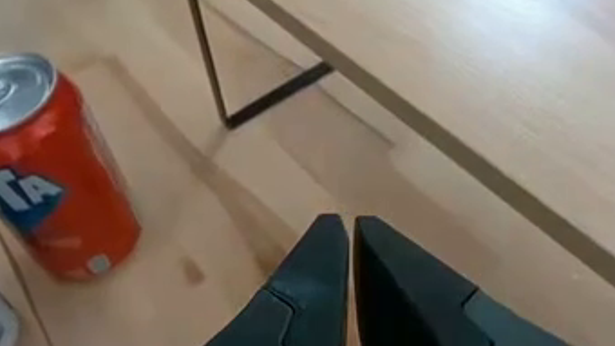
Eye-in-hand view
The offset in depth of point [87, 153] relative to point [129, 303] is -0.039 m.
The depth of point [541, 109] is 0.177 m.
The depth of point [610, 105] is 0.177 m.
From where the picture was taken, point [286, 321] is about 0.067 m away.
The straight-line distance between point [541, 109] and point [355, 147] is 0.182 m.
